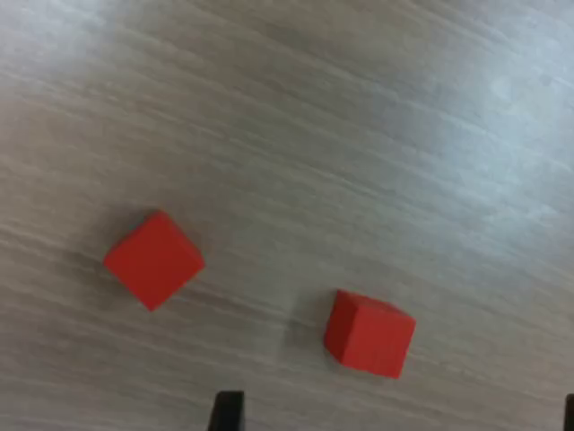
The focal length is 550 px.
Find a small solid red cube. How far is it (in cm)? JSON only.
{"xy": [154, 260], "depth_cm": 19.1}
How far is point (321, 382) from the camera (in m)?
0.238
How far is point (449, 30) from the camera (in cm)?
23.3
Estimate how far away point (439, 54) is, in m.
0.233
